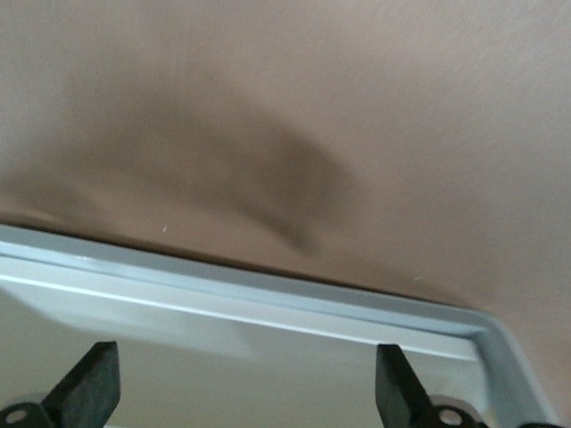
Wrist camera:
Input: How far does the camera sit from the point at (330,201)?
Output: 19.2 cm or so.
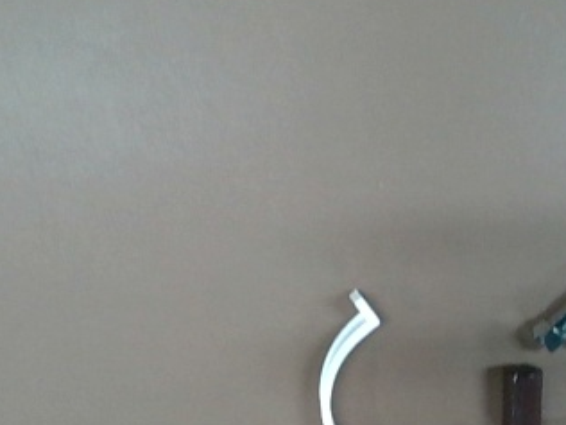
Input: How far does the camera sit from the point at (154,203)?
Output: 53.0 cm or so.
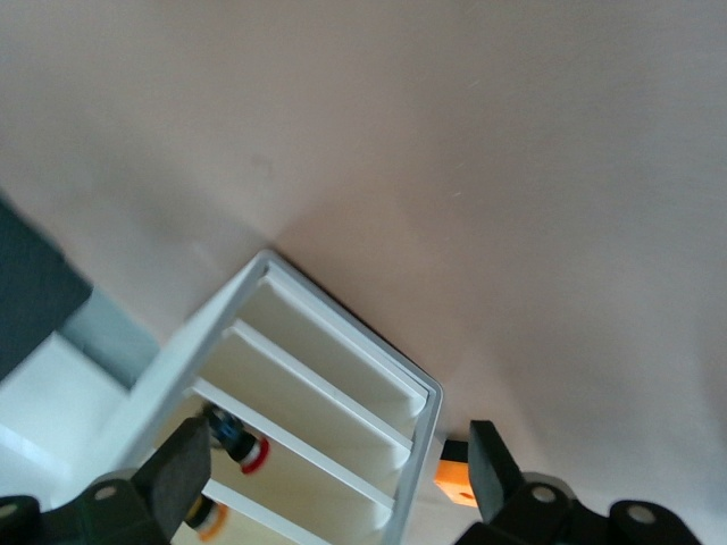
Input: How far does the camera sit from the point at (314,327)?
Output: 50.3 cm or so.
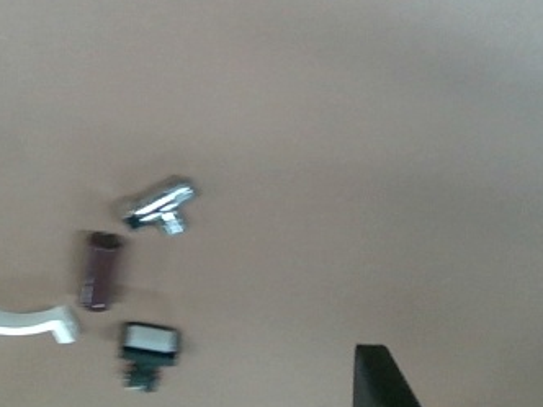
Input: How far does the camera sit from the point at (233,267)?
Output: 55.5 cm or so.
